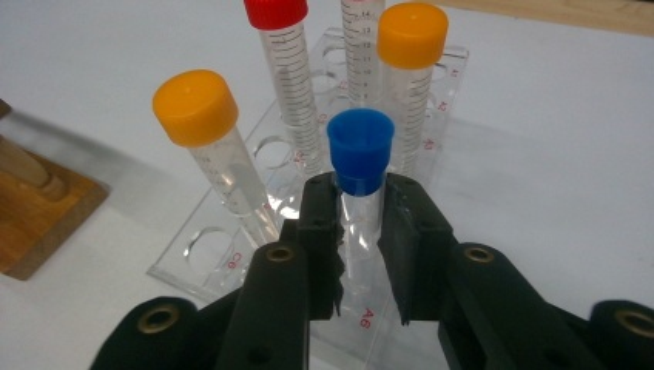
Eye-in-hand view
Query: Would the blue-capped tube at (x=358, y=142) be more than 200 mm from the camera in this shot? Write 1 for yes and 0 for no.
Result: 0
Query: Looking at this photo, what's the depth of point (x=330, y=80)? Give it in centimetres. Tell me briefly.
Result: Point (x=330, y=80) has a depth from the camera of 17 cm.
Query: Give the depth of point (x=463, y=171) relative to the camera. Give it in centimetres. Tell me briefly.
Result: The z-distance from the camera to point (x=463, y=171) is 21 cm.
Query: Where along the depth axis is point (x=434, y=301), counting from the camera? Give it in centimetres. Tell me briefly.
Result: From the lens, point (x=434, y=301) is about 8 cm away.
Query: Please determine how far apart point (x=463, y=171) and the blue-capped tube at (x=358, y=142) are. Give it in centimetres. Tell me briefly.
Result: As the crow flies, point (x=463, y=171) to the blue-capped tube at (x=358, y=142) is 16 cm.
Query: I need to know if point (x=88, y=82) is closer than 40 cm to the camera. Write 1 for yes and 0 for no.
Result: 1
